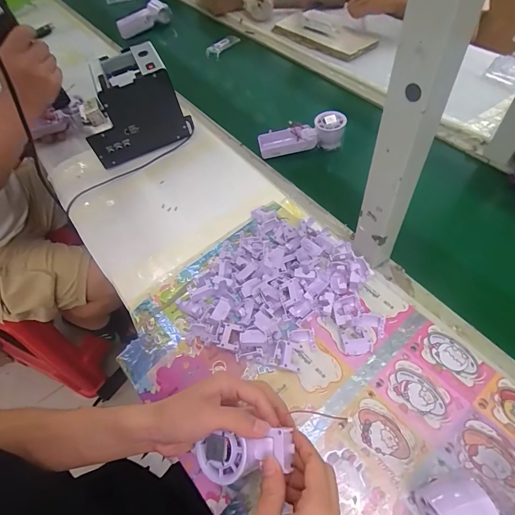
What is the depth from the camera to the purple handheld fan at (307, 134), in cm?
69.6
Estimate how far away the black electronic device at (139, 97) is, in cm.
68.9
